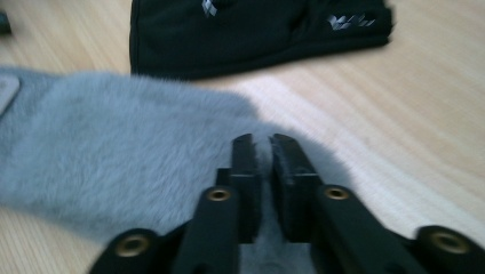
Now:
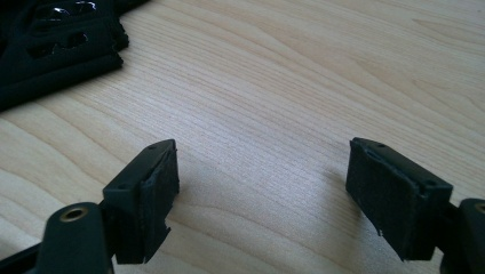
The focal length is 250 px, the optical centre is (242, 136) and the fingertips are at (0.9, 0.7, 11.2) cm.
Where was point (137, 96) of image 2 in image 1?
[402, 71]
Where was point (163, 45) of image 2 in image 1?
[419, 31]
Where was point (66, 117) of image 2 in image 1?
[347, 74]
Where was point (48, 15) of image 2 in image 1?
out of view
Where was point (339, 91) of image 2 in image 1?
out of view
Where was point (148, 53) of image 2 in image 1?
[407, 36]
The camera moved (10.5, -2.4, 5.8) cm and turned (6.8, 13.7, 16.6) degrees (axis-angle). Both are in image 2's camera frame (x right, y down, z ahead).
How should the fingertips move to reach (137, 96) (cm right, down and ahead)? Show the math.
Same point in image 1: (402, 71)
Lens distortion: small
With the camera's turn undone = (402, 71) rotated by (-6.8, -13.7, -16.6) degrees = (308, 77)
Disparity in x = 308 - 137 = 171 px
Pixels from centre = 308 - 242 = 66 px
Depth = (focal length * move right - pixels from centre * move ahead) / disparity = (250 * 10.5 - 66 * 5.8) / 171 = (2625 - 382.8) / 171 = 2242.2 / 171 = 13.1 cm
Right of the camera = (x - centre x) * depth / focal length = (137 - 242) * 13.1 / 250 = -5.5 cm
Down from the camera = (y - centre y) * depth / focal length = (96 - 136) * 13.1 / 250 = -2.1 cm
Offset = (right, down, depth) - fingertips = (-5.5, -2.1, 13.1) - (0.9, 0.7, 11.2) = (-6.4, -2.8, 1.9) cm
Between the fingers? no
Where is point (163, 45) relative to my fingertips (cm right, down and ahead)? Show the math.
Same point in image 1: (419, 31)
Lens distortion: small
With the camera's turn undone = (419, 31) rotated by (-6.8, -13.7, -16.6) degrees = (310, 43)
Disparity in x = 310 - 163 = 147 px
Pixels from centre = 310 - 242 = 68 px
Depth = (focal length * move right - pixels from centre * move ahead) / disparity = (250 * 10.5 - 68 * 5.8) / 147 = (2625 - 394.4) / 147 = 2230.6 / 147 = 15.2 cm
Right of the camera = (x - centre x) * depth / focal length = (163 - 242) * 15.2 / 250 = -4.8 cm
Down from the camera = (y - centre y) * depth / focal length = (45 - 136) * 15.2 / 250 = -5.5 cm
Offset = (right, down, depth) - fingertips = (-4.8, -5.5, 15.2) - (0.9, 0.7, 11.2) = (-5.7, -6.2, 4.0) cm
Between the fingers? no
